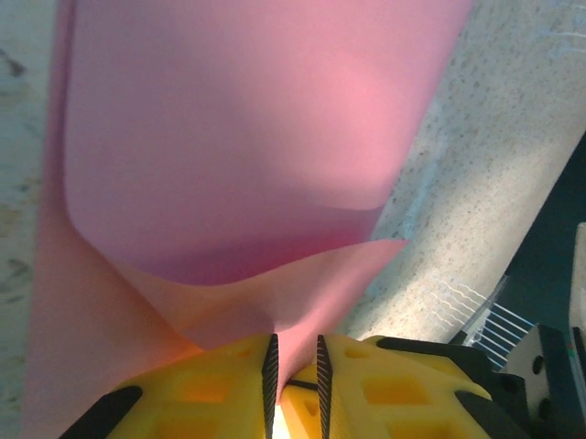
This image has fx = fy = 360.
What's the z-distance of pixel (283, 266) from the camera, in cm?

9.2 centimeters

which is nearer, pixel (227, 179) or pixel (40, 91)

pixel (40, 91)

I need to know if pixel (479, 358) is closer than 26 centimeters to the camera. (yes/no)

yes

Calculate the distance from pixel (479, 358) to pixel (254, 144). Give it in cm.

11.0 centimeters

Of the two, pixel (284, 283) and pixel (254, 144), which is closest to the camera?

pixel (254, 144)

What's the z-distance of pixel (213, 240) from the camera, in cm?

7.2 centimeters

